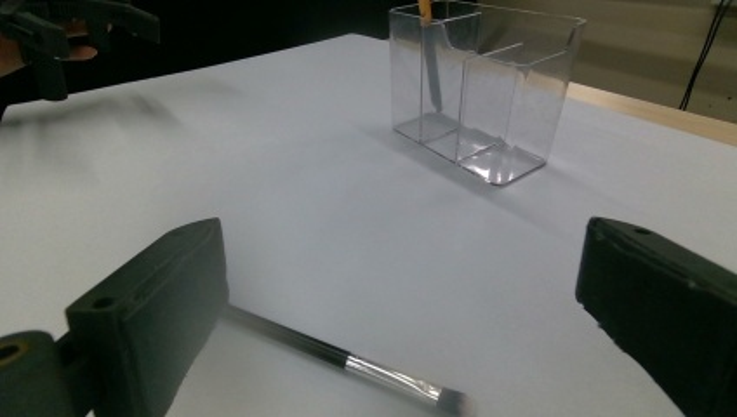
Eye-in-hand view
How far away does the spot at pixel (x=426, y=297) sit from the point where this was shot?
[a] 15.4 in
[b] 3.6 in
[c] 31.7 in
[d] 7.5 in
d
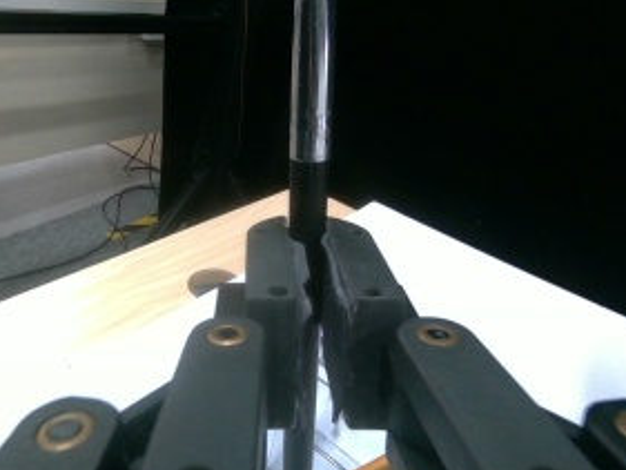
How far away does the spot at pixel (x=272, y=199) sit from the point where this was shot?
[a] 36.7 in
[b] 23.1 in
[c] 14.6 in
b
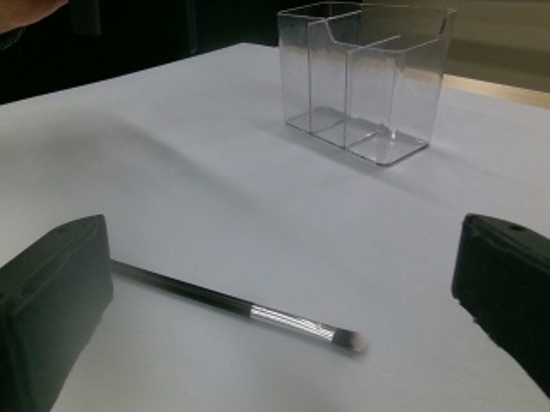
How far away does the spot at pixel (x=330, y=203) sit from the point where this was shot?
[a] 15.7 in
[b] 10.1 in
b
